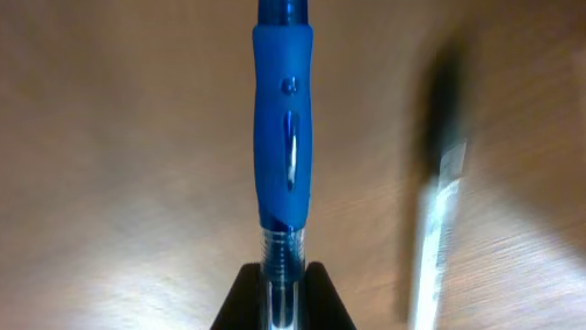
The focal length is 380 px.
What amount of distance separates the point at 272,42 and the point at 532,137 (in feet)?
0.44

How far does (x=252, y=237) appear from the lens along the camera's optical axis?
16.4cm

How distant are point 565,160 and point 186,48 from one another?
6.29 inches

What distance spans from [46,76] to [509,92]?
0.569ft

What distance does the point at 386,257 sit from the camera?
17.3 centimetres

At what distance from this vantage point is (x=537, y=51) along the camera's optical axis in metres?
0.14

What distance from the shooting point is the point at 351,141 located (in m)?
0.15

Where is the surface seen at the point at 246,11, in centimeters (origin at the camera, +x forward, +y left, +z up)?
(12.8, 1.6, 5.3)

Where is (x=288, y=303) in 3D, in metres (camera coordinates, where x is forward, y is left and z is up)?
(0.078, 0.001, -0.028)

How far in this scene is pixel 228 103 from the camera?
0.461 feet

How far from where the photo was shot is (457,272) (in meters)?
0.18

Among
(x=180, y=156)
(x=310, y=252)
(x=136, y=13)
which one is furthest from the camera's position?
(x=310, y=252)

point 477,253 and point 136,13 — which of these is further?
point 477,253

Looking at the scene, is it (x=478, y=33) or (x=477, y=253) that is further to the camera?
(x=477, y=253)

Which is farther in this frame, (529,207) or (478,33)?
(529,207)

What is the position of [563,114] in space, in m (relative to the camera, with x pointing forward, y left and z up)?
(0.150, -0.108, 0.020)

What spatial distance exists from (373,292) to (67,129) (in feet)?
0.49

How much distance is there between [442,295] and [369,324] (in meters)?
0.04

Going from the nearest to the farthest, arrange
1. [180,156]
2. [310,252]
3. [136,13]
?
[136,13] → [180,156] → [310,252]

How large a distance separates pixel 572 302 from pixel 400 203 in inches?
4.35

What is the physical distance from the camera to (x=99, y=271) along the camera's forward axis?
0.17 metres

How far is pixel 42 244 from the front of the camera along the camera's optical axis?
160 mm

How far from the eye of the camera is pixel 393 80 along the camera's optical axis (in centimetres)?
14.1
